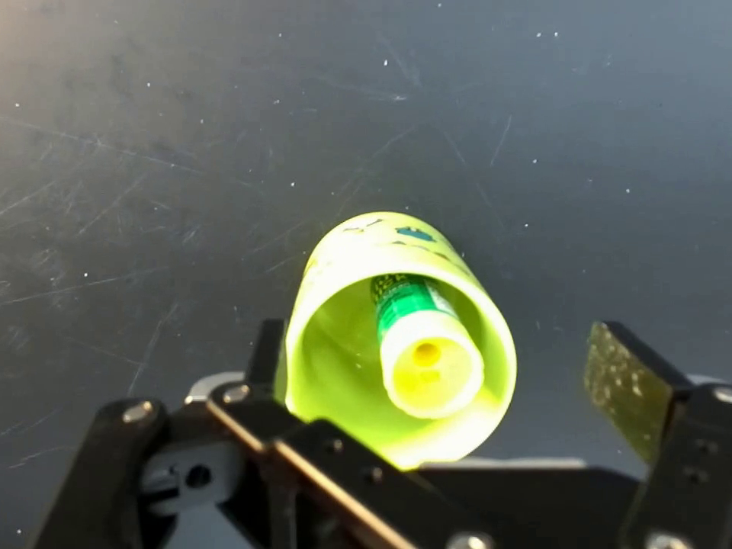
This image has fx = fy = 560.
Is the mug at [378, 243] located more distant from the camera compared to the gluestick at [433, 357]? yep
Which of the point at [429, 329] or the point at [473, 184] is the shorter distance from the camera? the point at [429, 329]
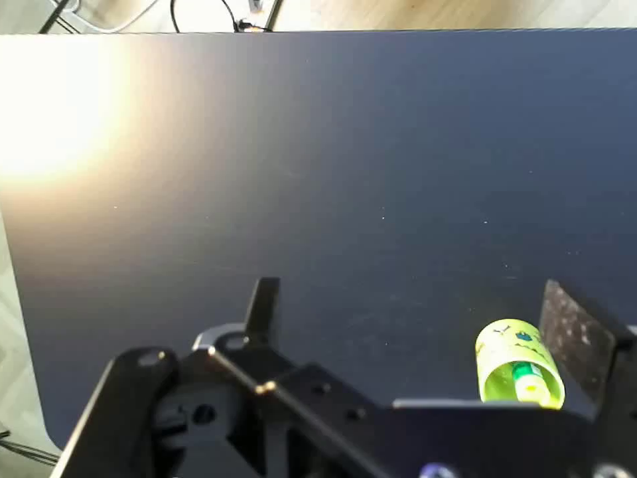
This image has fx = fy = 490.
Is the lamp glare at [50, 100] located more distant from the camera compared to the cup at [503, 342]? yep
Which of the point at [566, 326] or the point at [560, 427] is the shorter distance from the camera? the point at [560, 427]
